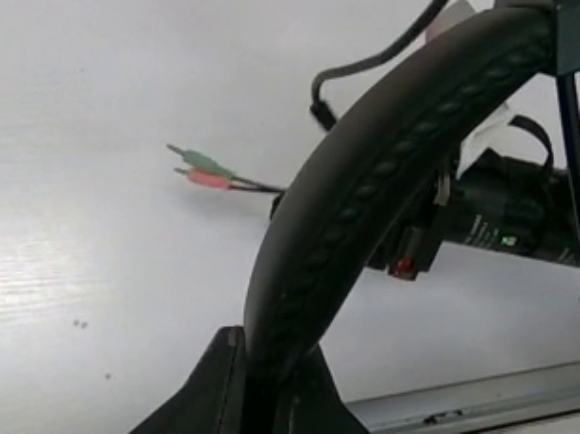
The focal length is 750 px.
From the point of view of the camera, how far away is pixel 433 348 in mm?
577

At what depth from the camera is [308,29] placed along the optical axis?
0.588 metres

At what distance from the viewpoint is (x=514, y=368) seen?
0.595 m

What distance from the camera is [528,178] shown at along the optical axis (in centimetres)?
42.5

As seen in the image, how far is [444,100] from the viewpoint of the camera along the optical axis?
0.102m

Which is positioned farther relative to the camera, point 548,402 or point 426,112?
point 548,402

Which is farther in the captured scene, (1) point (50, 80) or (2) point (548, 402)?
(2) point (548, 402)

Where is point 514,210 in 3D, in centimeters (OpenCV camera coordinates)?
(12.8, -0.3, 42.2)

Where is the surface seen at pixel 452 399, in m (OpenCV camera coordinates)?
(0.129, 0.144, 0.576)

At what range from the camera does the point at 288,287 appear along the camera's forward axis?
107 millimetres

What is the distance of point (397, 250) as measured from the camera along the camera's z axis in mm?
447

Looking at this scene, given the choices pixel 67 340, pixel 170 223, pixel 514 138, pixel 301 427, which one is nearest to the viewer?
pixel 301 427

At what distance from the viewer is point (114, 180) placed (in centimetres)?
52.8

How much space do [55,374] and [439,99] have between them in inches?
17.70

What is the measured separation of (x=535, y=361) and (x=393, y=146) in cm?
55.0

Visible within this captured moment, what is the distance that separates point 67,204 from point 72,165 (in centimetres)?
2.8

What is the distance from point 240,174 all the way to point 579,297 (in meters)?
0.302
